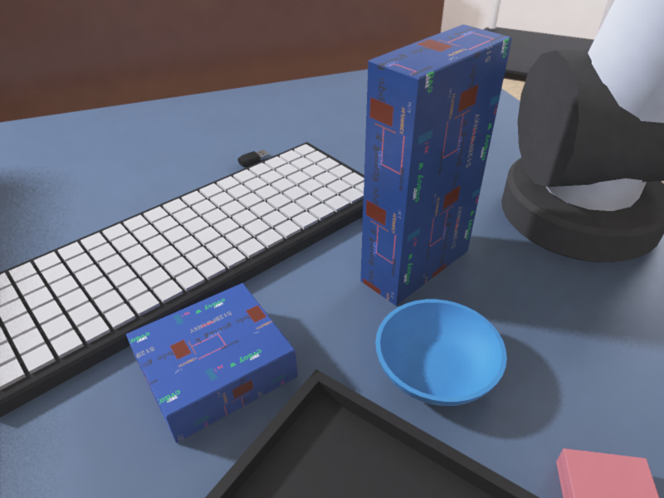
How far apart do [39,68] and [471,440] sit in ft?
2.29

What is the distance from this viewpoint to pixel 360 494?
0.951ft

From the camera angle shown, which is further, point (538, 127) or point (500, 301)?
point (538, 127)

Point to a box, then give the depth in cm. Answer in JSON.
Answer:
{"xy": [212, 359], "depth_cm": 32.9}

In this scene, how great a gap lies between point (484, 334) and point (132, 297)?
0.26 meters

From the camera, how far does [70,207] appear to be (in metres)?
0.51

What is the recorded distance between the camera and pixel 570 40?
6.137ft

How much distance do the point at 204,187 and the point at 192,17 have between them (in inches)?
13.42

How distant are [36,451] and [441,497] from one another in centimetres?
24.0

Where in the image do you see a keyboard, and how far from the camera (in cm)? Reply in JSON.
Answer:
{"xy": [163, 265], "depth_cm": 41.8}

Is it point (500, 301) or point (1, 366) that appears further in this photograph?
point (500, 301)

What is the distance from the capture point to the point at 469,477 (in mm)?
291

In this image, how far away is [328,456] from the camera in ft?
1.01

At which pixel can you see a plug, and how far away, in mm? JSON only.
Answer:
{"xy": [252, 158], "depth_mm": 556}

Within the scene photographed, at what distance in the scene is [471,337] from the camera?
365 millimetres

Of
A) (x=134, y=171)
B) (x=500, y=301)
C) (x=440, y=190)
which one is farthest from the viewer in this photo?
(x=134, y=171)

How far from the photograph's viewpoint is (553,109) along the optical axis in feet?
1.33

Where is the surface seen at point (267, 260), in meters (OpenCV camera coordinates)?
(-0.053, 0.009, 0.427)

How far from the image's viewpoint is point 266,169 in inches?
20.58

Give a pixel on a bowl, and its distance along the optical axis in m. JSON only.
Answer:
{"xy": [441, 352], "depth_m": 0.363}

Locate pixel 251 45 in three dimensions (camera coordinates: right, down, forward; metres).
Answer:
(-0.117, -0.297, 0.761)
